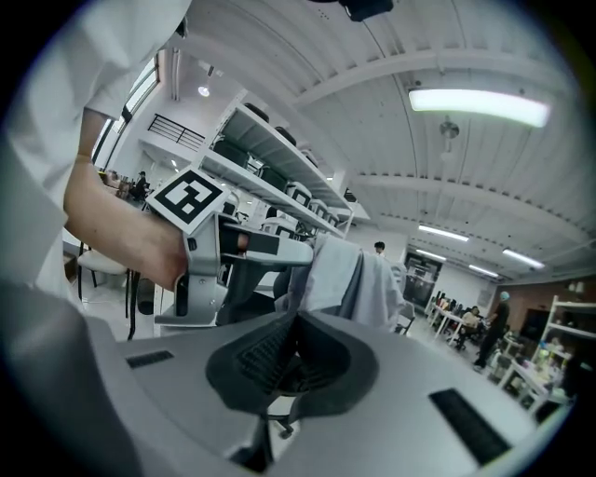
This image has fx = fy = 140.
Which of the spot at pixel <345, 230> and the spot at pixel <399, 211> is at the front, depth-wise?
the spot at pixel <345, 230>
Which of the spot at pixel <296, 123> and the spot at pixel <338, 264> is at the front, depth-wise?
the spot at pixel <338, 264>
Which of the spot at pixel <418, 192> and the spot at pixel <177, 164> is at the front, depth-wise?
the spot at pixel <418, 192>
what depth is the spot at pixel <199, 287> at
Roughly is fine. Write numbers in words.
twelve centimetres
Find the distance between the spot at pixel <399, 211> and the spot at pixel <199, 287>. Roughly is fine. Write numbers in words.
four hundred forty-nine centimetres
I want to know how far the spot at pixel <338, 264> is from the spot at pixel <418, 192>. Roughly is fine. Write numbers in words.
three hundred thirty centimetres
